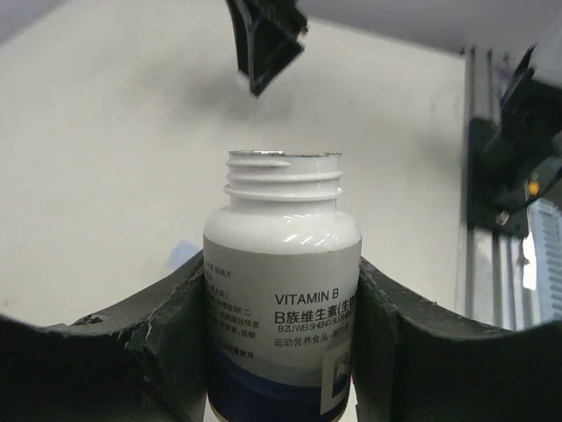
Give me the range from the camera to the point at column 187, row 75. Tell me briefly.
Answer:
Depth: 514 mm.
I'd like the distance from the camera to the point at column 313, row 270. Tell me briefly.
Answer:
Depth: 90 mm.
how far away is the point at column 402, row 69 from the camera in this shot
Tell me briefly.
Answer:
That's 566 mm.
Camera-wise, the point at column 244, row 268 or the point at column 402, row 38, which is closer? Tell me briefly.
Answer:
The point at column 244, row 268 sits closer.
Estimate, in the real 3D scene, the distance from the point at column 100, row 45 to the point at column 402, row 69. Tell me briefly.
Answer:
Roughly 489 mm in a straight line.
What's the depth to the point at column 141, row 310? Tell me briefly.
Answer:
Looks like 80 mm.
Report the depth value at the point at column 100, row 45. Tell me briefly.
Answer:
That's 539 mm.
